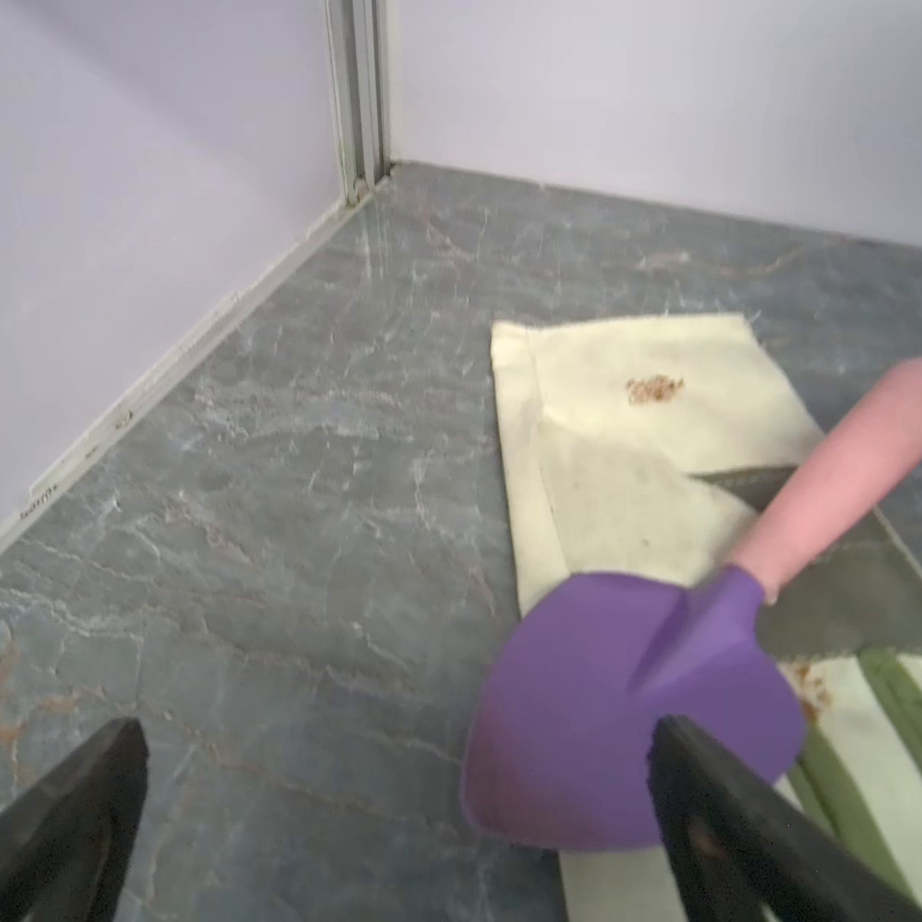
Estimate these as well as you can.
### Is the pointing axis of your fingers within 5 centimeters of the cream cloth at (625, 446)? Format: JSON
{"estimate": false}

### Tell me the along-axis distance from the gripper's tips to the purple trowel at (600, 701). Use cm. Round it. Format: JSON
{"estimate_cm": 4}

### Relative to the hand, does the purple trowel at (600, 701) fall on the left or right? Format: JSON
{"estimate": "right"}

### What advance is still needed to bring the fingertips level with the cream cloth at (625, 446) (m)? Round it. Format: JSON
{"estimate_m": 0.13}

